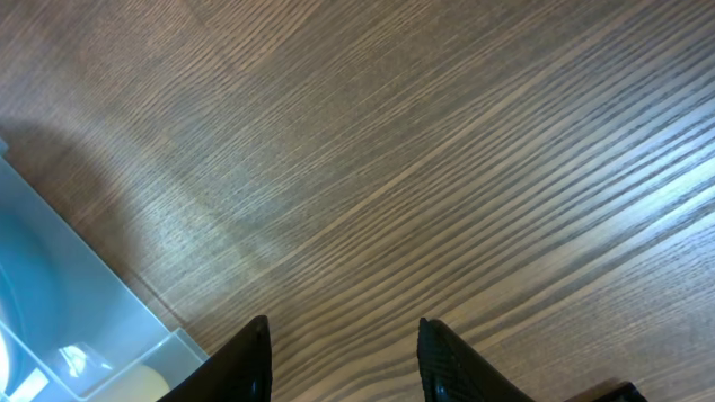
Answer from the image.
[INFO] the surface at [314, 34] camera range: 24 cm
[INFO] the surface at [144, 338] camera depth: 31 cm
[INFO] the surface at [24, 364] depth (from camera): 27 cm
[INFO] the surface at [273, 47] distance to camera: 25 cm
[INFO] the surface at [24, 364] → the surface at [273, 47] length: 30 cm
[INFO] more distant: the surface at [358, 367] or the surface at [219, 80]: the surface at [358, 367]
